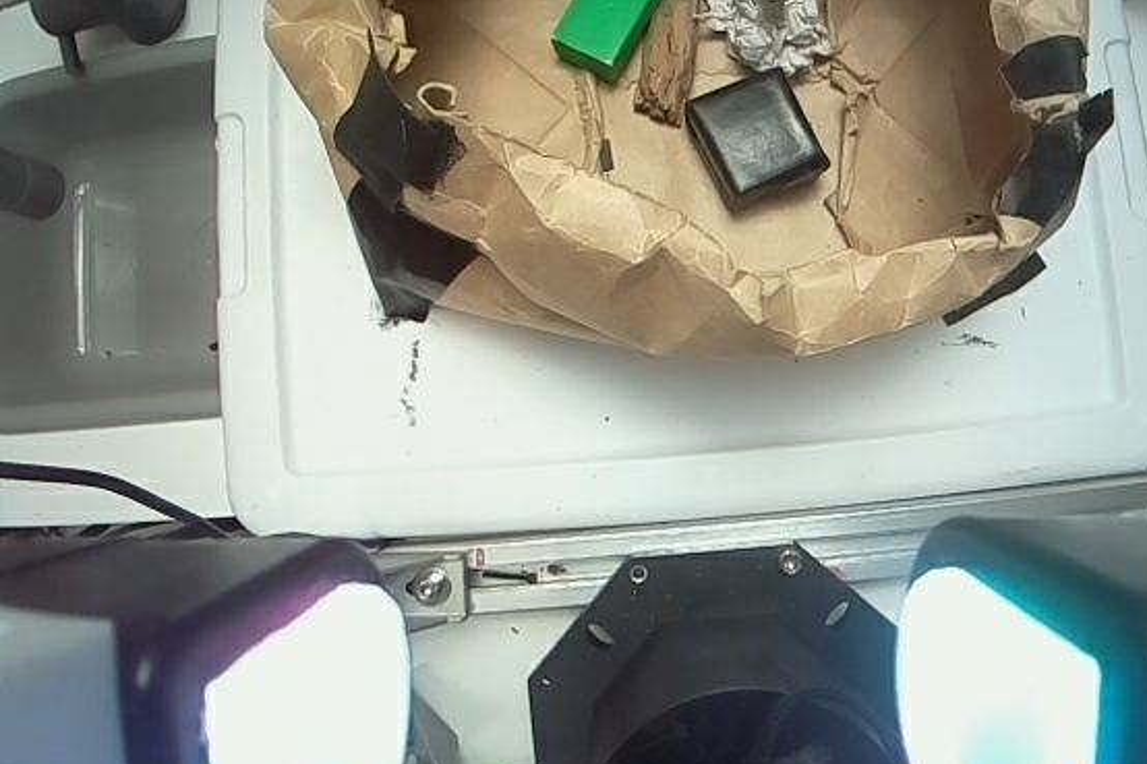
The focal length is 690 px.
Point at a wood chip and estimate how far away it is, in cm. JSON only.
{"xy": [667, 69], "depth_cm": 28.9}
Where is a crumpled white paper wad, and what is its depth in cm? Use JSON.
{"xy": [767, 23], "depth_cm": 28.9}
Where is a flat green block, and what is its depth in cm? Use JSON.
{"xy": [615, 1], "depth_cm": 28.5}
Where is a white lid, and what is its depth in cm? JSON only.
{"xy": [684, 402], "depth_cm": 28.9}
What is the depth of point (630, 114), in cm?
29.7
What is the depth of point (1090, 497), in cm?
28.2
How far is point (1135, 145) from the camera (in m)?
0.295
